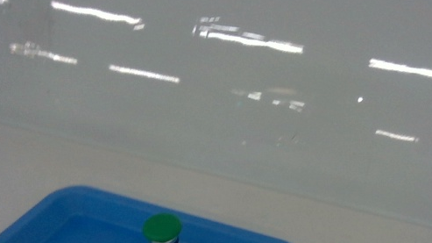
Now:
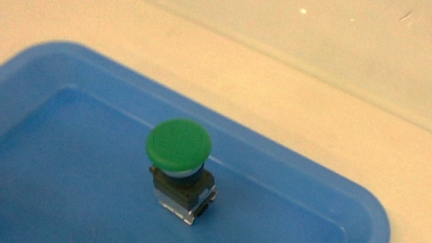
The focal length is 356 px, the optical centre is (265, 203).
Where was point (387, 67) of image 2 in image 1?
[293, 168]
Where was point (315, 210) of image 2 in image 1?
out of view
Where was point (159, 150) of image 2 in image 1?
[150, 231]
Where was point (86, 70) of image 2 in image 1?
[90, 201]
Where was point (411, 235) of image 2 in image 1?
out of view
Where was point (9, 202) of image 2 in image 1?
out of view
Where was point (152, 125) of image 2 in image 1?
[138, 229]
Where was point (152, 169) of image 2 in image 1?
out of view
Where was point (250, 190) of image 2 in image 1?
out of view
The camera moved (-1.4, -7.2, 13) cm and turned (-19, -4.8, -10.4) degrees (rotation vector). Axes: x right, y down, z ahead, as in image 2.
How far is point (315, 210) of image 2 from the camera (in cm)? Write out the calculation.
Same point in image 1: out of view, so can't triangulate
Depth ≈ 28.1 cm
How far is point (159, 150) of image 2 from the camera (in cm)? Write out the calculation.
Same point in image 1: (150, 231)
Lens distortion: small
With the camera's turn undone = (150, 231) rotated by (19, 4.8, 10.4) degrees = (186, 93)
Parallax in y = 93 - 150 = -57 px
Pixels from centre = 93 - 203 = -110 px
Depth = (focal length · move down - pixels from centre · move ahead) / parallax = (356 · (-7.2) - (-110) · 13) / (-57) = (-2563.2 - (-1430)) / (-57) = -1133.2 / (-57) = 19.9 cm
